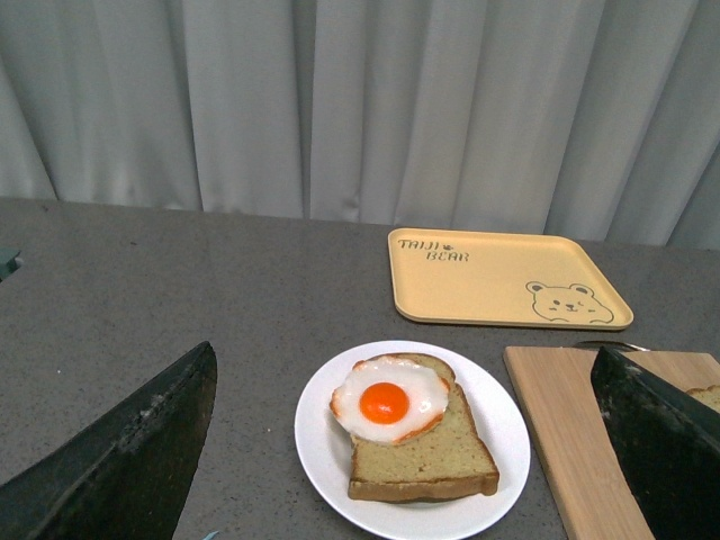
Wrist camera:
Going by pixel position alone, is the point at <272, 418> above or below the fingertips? below
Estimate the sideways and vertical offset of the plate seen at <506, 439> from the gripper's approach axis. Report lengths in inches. right 4.5 in, down 9.5 in
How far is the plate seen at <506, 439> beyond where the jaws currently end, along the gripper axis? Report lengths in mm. 180 mm
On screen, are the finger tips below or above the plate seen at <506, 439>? above
